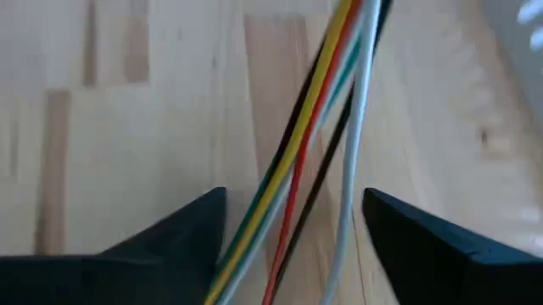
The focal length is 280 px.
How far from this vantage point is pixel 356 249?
0.12 metres

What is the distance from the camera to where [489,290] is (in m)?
0.05

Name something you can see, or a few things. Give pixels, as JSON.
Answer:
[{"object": "coloured cables", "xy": [302, 149]}]

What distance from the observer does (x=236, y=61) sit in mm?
130

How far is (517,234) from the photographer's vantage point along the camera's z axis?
125mm

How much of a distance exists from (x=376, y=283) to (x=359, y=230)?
2.2 cm

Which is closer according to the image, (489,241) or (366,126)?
(489,241)

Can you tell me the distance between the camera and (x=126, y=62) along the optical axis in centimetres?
12.5

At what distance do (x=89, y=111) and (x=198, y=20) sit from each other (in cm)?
6.5

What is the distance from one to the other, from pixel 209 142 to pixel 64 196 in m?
0.06

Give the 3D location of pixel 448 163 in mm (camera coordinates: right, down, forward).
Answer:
(84, 5, 129)

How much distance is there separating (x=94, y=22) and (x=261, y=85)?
8.4 cm

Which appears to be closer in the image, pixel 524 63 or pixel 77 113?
pixel 77 113

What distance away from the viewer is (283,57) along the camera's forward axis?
133 millimetres

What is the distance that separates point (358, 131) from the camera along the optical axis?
12.7 centimetres

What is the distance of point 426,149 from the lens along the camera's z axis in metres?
0.13

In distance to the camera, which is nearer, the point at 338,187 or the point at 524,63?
the point at 338,187

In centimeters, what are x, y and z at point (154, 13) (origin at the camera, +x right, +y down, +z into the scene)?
(-5.6, -6.7, 13.1)
